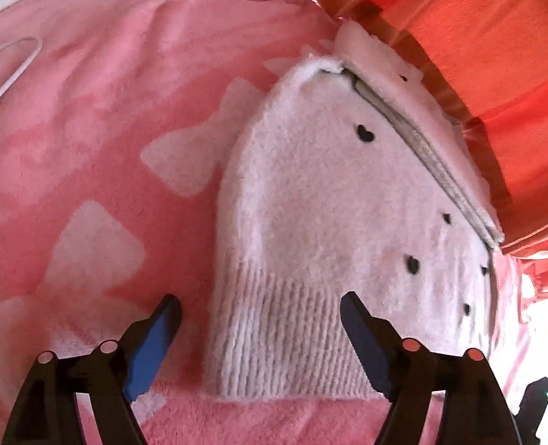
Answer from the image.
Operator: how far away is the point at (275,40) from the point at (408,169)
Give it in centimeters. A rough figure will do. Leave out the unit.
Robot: 20
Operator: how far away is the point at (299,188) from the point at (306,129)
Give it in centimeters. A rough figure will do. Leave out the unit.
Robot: 5
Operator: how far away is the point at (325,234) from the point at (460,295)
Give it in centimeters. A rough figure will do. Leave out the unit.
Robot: 22
